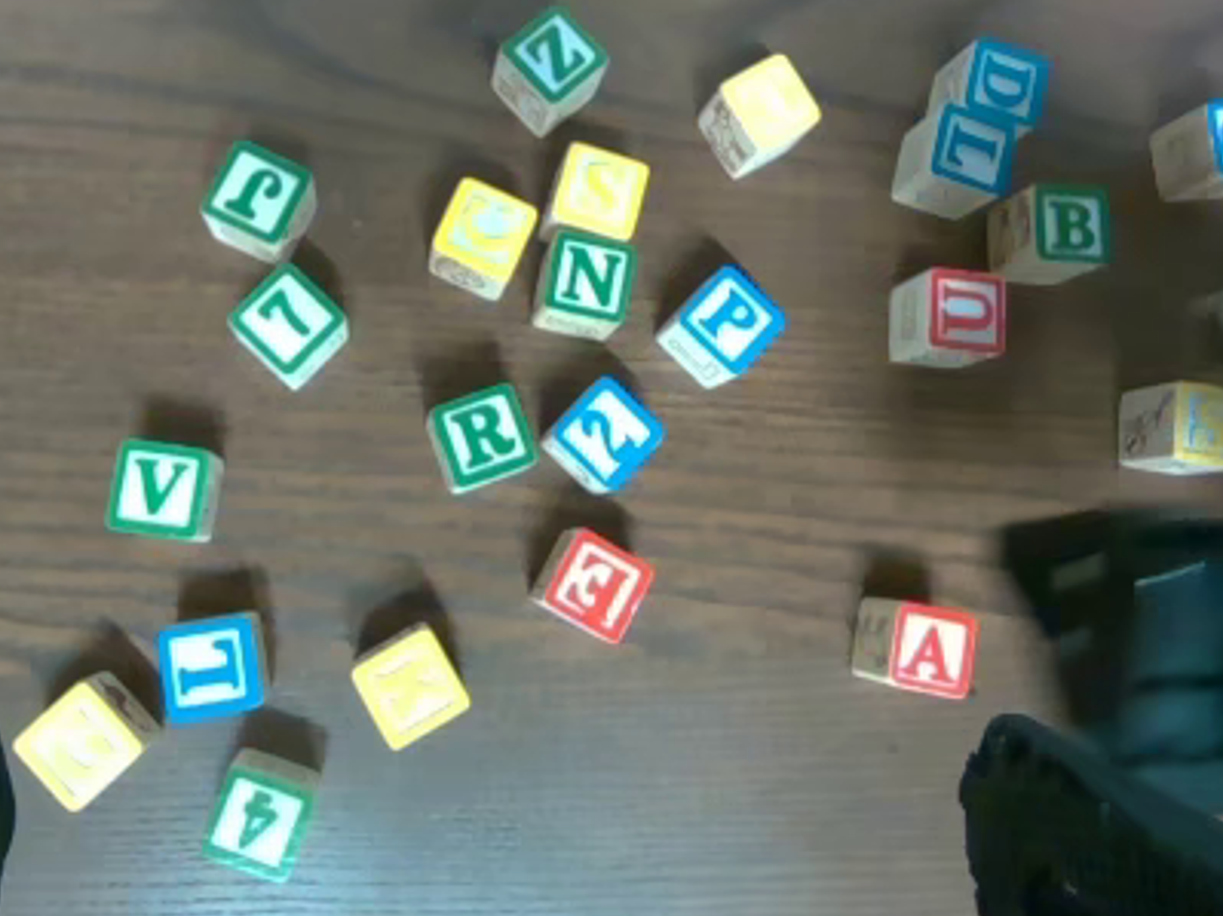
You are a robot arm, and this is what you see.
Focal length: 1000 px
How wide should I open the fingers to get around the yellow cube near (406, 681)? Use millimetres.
29 millimetres
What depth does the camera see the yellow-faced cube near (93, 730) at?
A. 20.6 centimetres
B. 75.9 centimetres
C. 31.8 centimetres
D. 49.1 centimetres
C.
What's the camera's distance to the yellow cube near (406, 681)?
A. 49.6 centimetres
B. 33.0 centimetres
B.
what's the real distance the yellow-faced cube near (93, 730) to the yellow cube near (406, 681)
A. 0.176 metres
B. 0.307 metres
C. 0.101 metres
C.
